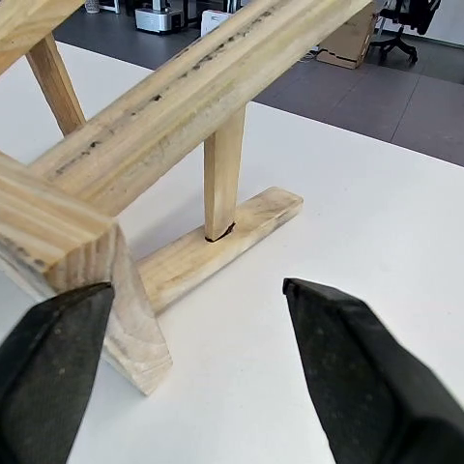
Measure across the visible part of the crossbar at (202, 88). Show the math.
Actual span ≈ 4.3 cm
Edge pixels: (178, 55), (225, 119)
Apparent span = √((225 - 178)² + (119 - 55)²) = 79 px
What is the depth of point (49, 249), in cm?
8.8
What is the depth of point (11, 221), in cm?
9.5
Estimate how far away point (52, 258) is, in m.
0.086
